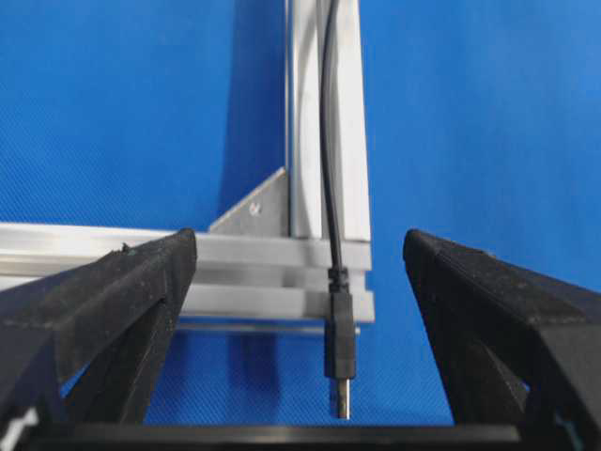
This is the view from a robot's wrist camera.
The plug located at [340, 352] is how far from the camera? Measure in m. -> 0.195
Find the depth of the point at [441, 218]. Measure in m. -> 0.266
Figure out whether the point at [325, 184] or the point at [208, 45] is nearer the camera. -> point at [325, 184]
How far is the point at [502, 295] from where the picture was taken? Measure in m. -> 0.099
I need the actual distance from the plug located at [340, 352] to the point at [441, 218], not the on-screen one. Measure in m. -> 0.098
